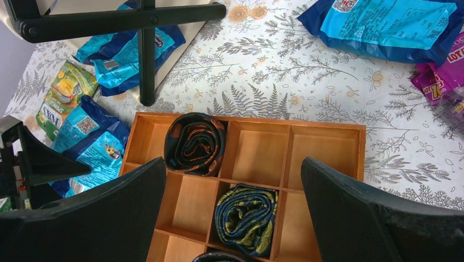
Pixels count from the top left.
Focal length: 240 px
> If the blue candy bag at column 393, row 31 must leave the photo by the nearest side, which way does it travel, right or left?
right
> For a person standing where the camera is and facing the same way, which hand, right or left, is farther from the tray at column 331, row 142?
left
